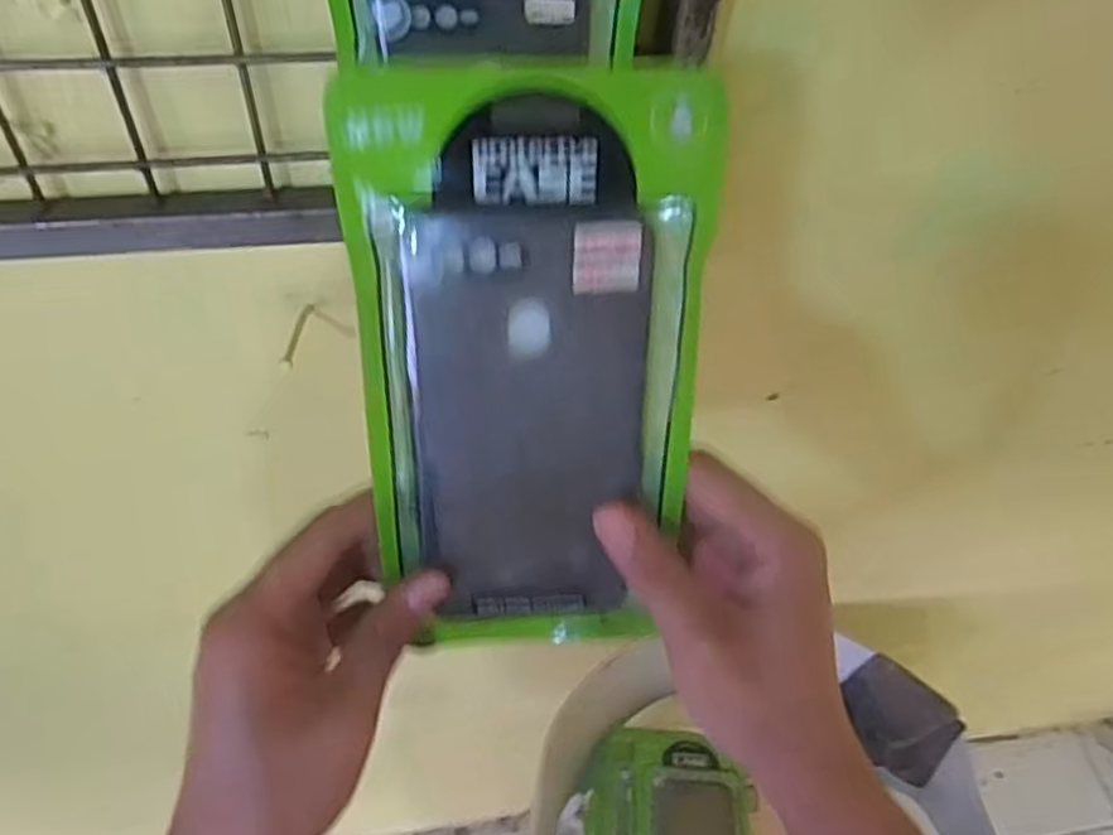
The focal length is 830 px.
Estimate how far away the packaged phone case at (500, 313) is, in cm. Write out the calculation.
Edge pixels: (526, 61), (526, 638)
Actual size ≈ 19.1 cm
Size in pixels = 638 - 61 = 577 px
Distance = focal length * actual size / size in pixels = 830 * 19.1 / 577 = 27.5 cm
